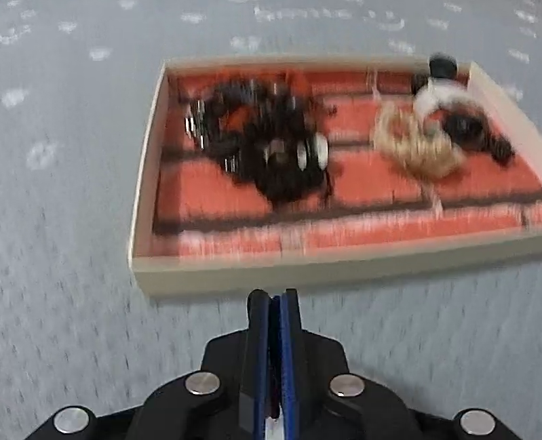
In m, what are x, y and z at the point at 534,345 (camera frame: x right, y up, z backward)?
(0.164, -0.080, -0.216)

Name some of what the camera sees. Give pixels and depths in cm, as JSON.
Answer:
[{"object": "shallow cream tray", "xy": [342, 267], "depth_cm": 23.1}]

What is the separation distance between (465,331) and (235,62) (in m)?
0.30

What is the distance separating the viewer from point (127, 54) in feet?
1.54

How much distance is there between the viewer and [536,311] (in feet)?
0.76

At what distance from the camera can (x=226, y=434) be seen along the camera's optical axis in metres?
0.07

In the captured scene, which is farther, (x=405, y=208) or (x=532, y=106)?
(x=532, y=106)

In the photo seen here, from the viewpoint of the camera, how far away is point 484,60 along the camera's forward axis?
0.49m

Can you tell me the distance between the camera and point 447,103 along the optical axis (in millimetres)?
299

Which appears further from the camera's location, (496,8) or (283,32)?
(496,8)

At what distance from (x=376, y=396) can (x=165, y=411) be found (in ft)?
0.13

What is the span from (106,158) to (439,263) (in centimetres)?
26.3

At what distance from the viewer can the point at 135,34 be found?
51.7 centimetres

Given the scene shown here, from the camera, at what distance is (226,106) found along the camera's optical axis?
0.32 m

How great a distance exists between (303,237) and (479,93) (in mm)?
277

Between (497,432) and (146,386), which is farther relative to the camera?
(146,386)

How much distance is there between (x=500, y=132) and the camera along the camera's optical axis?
14.35 inches

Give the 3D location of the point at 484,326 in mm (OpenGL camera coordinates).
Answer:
(130, -66, -227)
